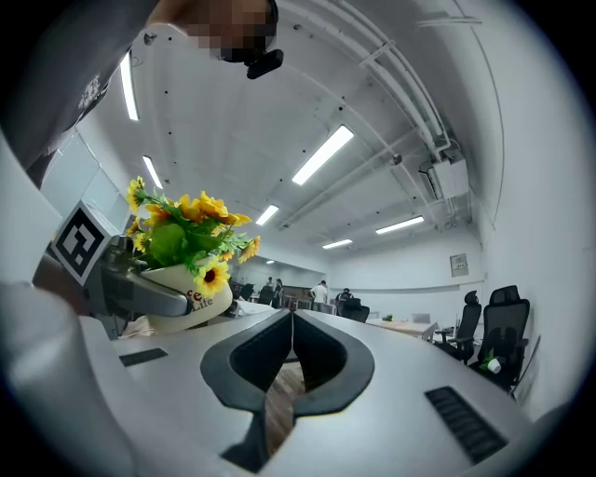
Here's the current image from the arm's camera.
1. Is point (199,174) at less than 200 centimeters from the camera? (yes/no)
no
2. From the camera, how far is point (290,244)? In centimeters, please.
about 596.0 centimeters
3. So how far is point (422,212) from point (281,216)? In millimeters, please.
about 4514 millimeters
